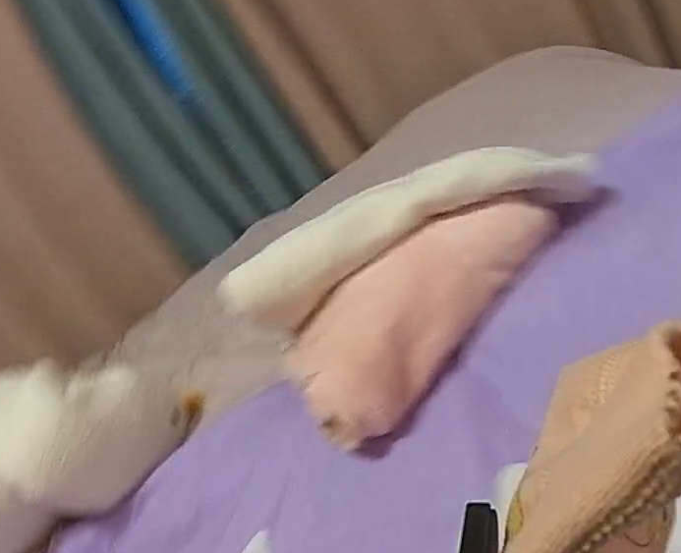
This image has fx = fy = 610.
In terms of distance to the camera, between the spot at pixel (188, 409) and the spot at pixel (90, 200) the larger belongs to the spot at pixel (90, 200).
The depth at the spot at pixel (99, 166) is 1.26 meters.
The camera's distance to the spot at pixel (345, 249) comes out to 0.44 meters.
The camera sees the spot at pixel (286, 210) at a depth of 1.17 meters.
